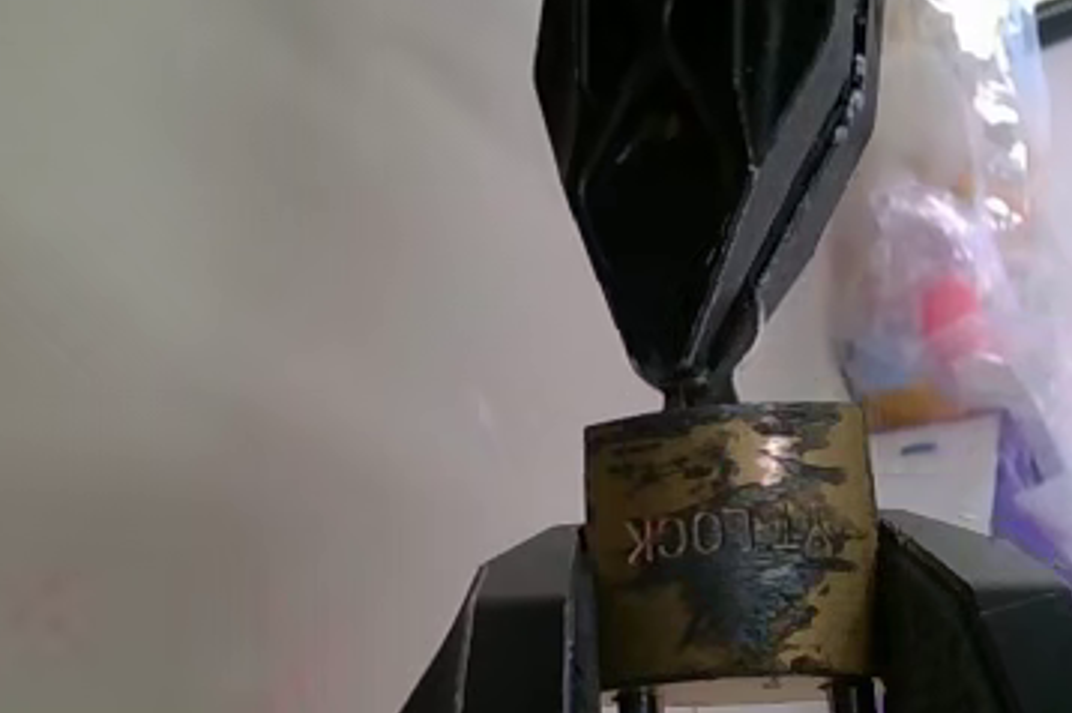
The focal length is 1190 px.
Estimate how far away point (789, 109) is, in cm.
10.0
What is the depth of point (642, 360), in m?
0.108
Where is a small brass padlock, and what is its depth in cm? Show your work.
Location: (723, 576)
Opposite edges: (589, 553), (876, 537)
Apparent span = √((876 − 589)² + (553 − 537)²) = 287 px
Physical span ≈ 2.3 cm
Depth = focal length × physical span / apparent span = 1190 × 2.3 / 287 = 9.5 cm
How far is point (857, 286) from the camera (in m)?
0.521
